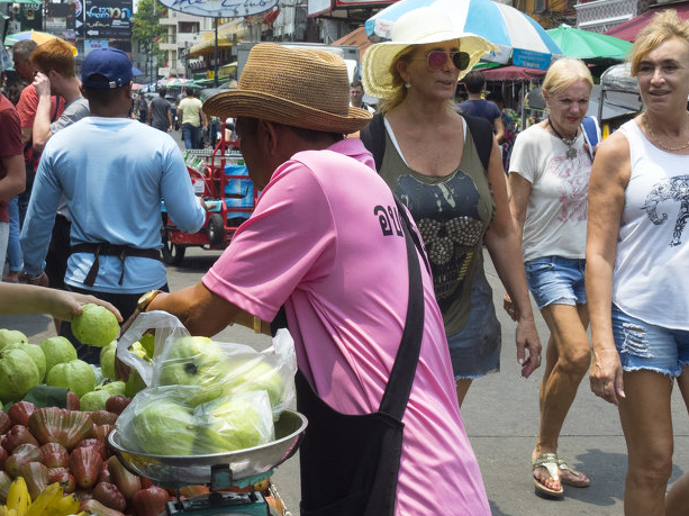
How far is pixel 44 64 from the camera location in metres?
7.65

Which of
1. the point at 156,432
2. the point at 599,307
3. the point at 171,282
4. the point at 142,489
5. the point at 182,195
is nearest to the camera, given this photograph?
the point at 156,432

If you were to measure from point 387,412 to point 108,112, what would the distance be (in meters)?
3.58

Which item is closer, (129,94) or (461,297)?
(461,297)

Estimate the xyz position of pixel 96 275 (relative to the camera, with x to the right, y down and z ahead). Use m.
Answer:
(-1.21, 0.09, 5.55)

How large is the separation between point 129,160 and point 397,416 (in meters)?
3.35

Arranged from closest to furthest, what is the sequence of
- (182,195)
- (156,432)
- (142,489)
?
(156,432) → (142,489) → (182,195)

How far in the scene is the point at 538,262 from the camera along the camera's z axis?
6.41 m

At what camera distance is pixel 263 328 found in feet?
9.46

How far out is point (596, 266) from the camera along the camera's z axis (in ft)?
14.5

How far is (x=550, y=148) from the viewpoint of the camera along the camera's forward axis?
256 inches

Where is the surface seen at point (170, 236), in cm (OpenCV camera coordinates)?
(-211, -26, 1393)

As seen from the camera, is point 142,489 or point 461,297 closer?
point 142,489

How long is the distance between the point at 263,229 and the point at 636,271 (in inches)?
91.3

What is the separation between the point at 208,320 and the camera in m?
2.59

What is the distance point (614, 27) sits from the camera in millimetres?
29131

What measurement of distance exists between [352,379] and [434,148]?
2.30 meters

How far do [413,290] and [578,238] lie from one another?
3955 millimetres

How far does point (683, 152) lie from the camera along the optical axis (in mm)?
4466

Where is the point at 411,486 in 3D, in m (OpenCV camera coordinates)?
(0.15, 0.49, 2.51)

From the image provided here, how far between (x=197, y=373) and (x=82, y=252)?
3.40m

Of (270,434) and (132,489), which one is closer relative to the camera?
(270,434)

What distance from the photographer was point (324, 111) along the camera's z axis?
265 centimetres
